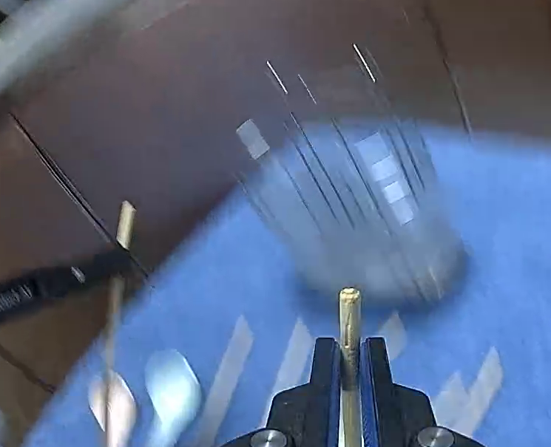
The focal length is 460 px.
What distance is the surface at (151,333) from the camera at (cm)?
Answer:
46.3 cm.
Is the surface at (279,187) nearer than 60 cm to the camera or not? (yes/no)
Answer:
Yes.
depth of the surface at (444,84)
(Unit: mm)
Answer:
697 mm.
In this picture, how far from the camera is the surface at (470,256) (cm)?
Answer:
33.9 cm.
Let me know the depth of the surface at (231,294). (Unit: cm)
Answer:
44.8 cm.
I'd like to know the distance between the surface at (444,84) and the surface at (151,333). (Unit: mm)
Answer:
586 mm.
